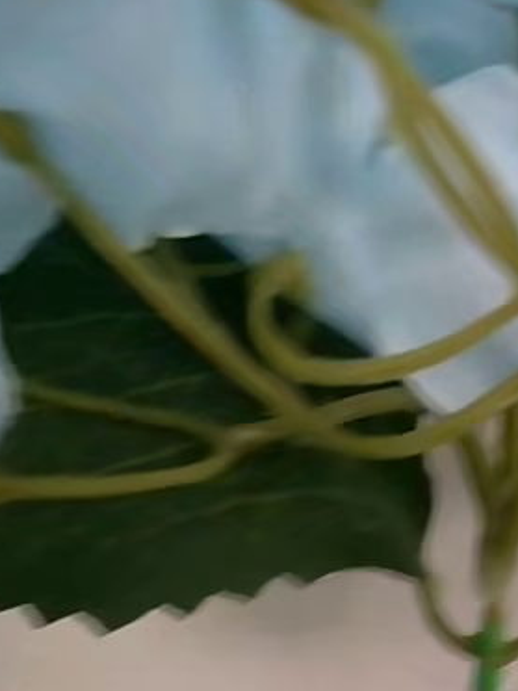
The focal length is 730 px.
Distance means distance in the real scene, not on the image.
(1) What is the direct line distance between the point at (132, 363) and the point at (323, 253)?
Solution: 2.1 cm
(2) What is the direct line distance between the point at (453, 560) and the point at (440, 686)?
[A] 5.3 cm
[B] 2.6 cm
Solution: [B]
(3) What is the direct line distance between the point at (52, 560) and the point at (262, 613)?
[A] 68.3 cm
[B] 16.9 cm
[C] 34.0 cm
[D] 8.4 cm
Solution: [D]
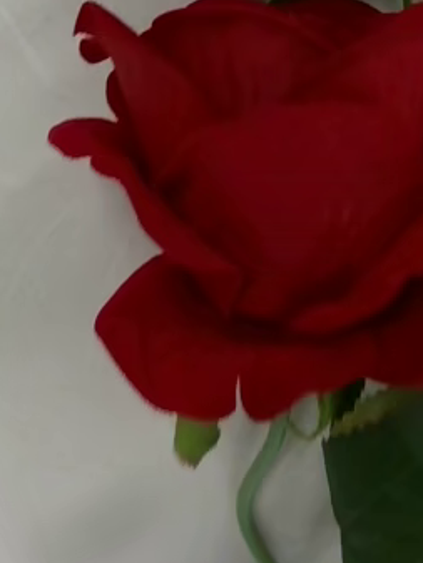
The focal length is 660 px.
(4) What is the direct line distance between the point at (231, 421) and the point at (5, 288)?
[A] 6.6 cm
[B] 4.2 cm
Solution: [A]
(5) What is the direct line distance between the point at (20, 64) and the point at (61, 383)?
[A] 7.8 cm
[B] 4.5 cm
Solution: [A]
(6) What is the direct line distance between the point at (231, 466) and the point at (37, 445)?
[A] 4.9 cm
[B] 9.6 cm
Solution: [A]
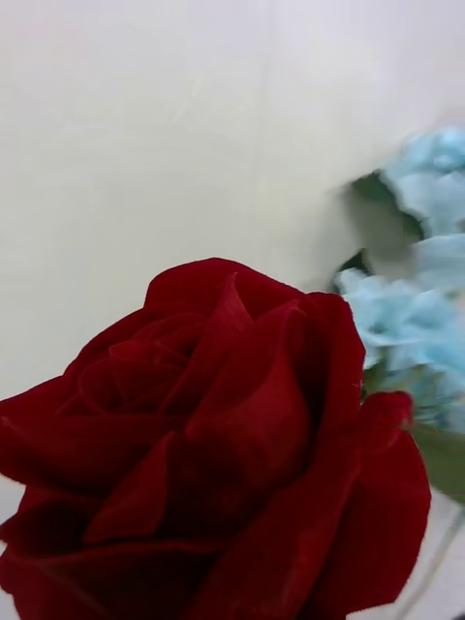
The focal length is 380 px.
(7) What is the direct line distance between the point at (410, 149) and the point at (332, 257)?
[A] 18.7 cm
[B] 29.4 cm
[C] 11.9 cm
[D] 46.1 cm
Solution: [C]
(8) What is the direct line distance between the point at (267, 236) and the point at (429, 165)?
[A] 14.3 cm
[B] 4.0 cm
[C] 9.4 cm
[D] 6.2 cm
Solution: [A]
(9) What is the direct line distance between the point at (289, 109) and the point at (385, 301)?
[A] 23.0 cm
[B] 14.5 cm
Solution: [B]
